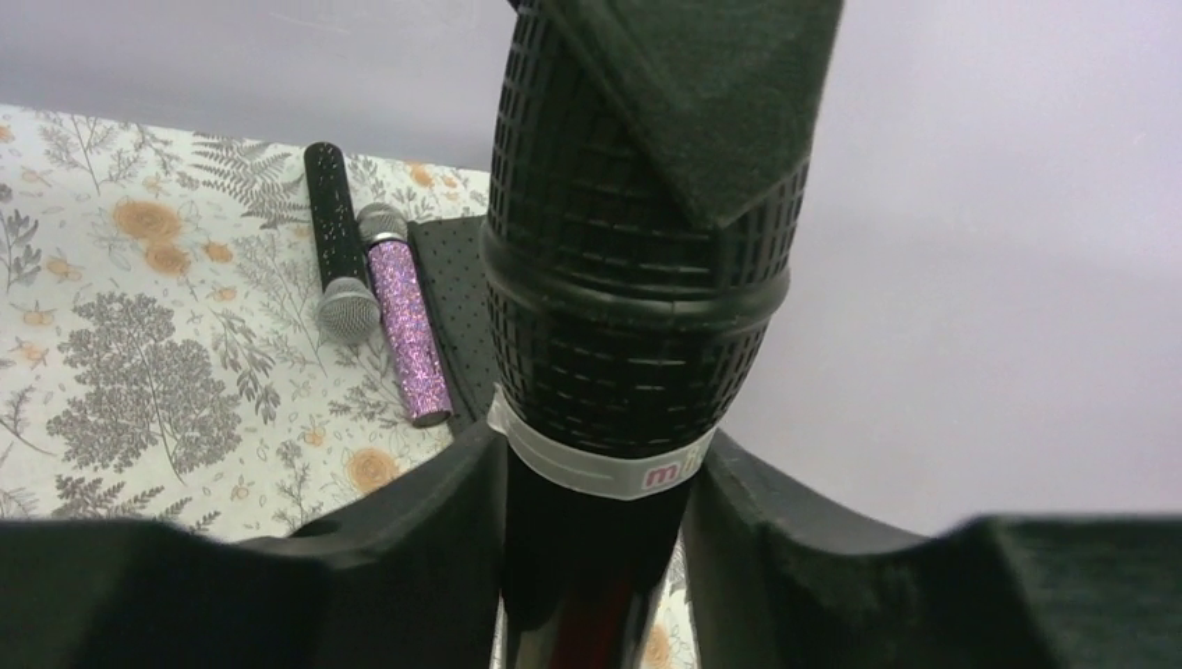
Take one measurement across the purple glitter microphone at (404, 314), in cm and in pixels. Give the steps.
Real size ≈ 3.9 cm
Opposite edges: (382, 320), (425, 309)
Size in pixels = √((425 − 382)² + (320 − 309)²) = 44 px
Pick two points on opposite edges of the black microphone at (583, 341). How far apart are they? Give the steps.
Real size ≈ 3.9 cm
Opposite edges: (491, 327), (749, 367)
Size in pixels = √((749 − 491)² + (367 − 327)²) = 261 px
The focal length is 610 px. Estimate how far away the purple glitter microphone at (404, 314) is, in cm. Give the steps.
Depth = focal length × real size ÷ size in pixels = 610 × 3.9 ÷ 44 = 54.1 cm
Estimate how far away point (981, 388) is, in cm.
52.2
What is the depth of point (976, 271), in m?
0.52
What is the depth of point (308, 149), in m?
0.61
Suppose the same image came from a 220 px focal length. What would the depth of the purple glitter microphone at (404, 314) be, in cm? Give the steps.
Depth = focal length × real size ÷ size in pixels = 220 × 3.9 ÷ 44 = 19.5 cm
